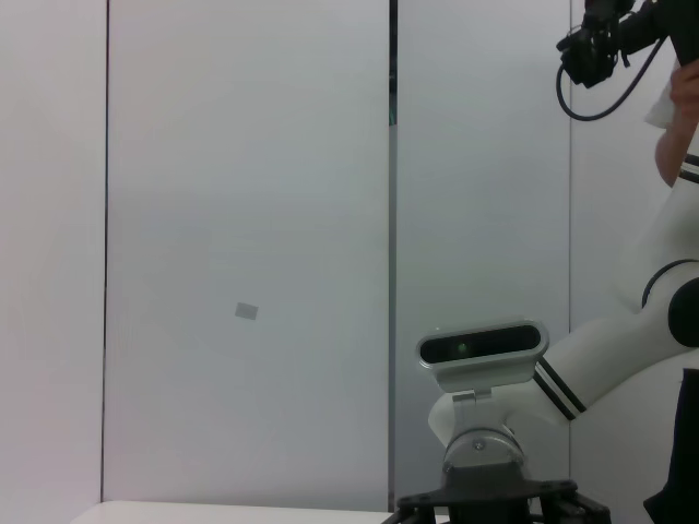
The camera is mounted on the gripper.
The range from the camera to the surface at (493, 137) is 102.6 cm.
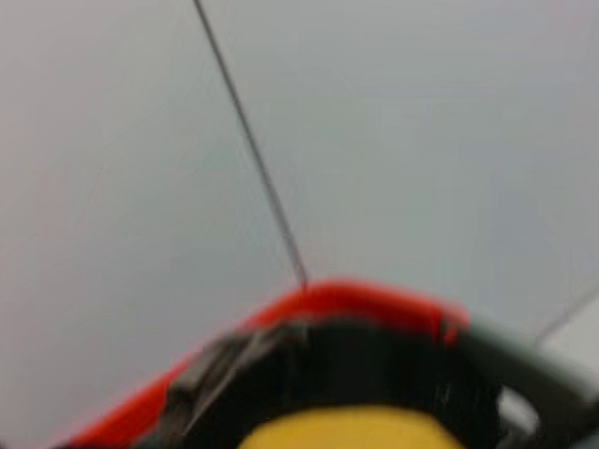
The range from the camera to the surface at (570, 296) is 60.9 cm.
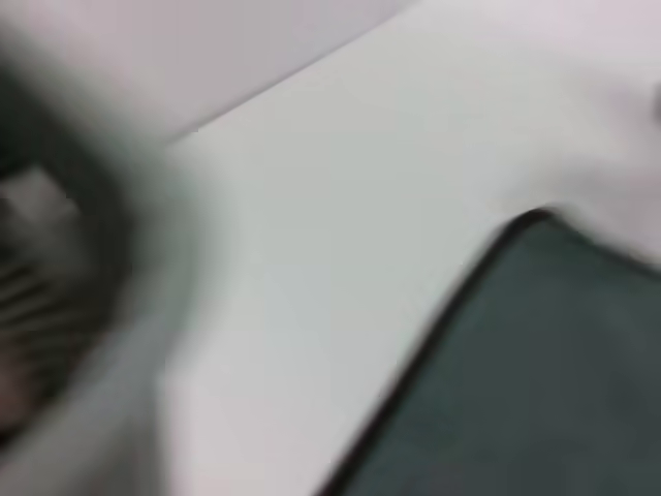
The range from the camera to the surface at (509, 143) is 42.3 cm.
